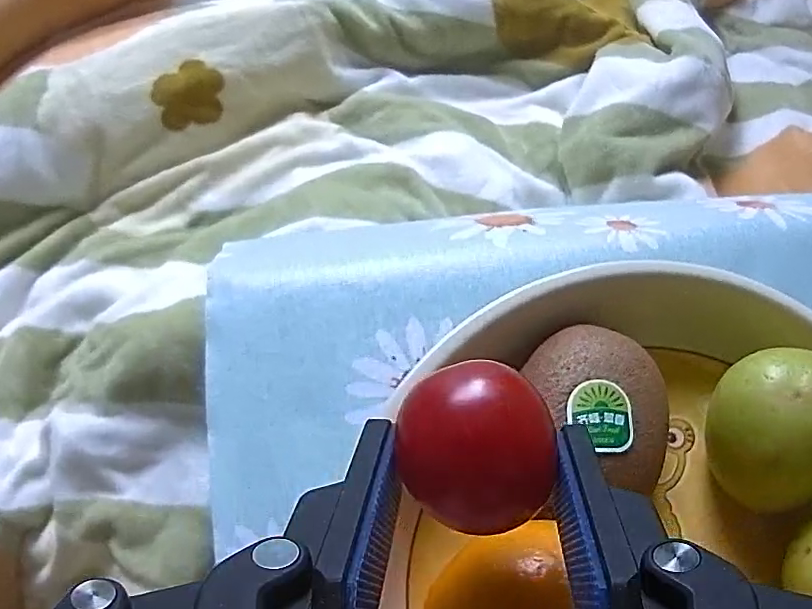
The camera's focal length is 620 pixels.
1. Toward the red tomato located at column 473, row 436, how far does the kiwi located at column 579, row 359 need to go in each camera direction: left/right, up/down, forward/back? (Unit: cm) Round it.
left 3, down 1, back 6
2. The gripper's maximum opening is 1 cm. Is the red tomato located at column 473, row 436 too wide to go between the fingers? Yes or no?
Yes
